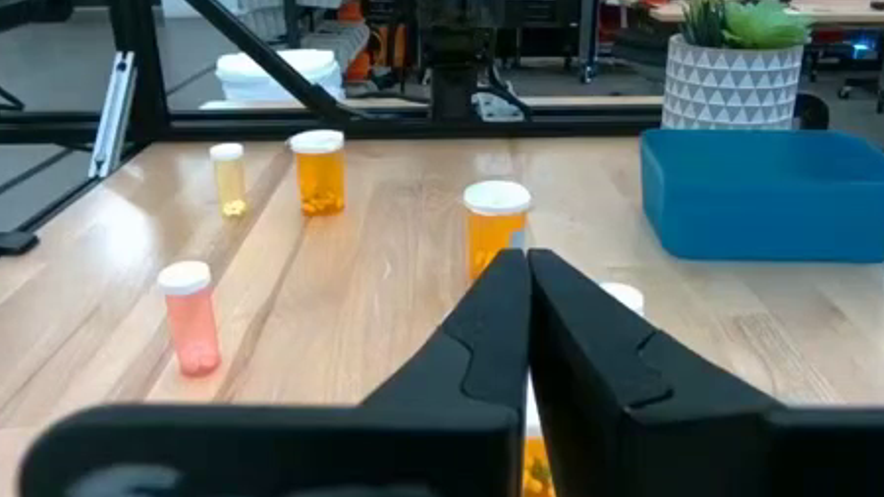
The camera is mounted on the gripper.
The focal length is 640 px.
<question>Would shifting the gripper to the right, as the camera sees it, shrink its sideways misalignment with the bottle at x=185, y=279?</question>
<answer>No.</answer>
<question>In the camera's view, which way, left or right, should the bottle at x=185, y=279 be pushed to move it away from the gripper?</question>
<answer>Left.</answer>
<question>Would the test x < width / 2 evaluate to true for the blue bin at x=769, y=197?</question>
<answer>No.</answer>
